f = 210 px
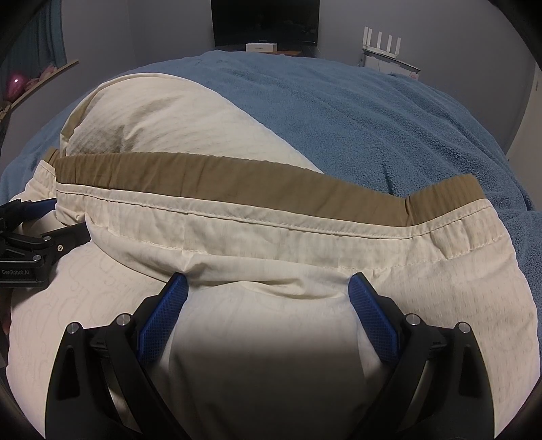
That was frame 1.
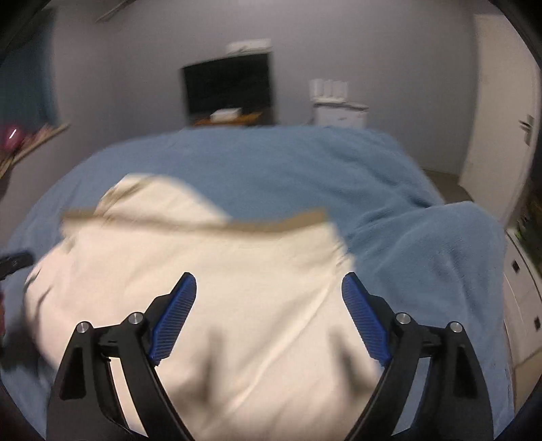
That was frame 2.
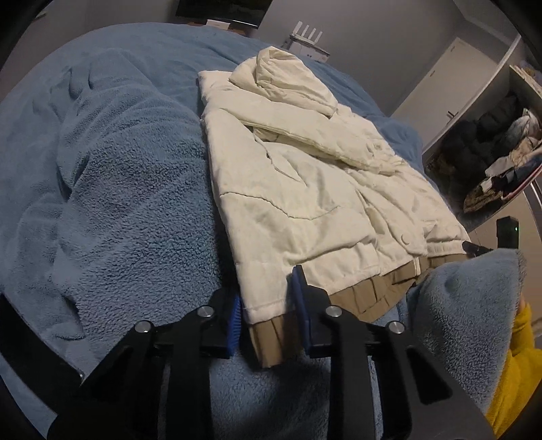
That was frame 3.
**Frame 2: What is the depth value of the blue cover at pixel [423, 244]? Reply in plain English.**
Roughly 23.0 cm.

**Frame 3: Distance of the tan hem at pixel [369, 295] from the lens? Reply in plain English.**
Maybe 14.4 cm.

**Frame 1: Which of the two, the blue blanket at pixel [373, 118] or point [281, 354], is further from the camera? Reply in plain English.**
The blue blanket at pixel [373, 118] is the farther one.

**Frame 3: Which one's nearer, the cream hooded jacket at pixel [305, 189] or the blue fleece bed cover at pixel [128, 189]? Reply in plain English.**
Pretty sure it's the blue fleece bed cover.

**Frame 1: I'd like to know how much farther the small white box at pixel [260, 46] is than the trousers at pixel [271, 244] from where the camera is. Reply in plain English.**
Approximately 81.1 cm.

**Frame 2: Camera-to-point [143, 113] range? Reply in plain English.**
The depth is 159.0 cm.

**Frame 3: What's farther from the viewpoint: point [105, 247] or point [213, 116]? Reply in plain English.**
Point [213, 116] is the farther one.

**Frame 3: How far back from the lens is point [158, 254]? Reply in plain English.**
Estimated at 9.4 cm.

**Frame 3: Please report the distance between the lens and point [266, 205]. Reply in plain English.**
About 12.0 cm from the camera.

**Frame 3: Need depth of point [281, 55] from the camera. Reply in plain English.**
Point [281, 55] sits about 40.6 cm away.

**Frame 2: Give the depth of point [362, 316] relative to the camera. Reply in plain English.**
It's roughly 8.2 cm from the lens.

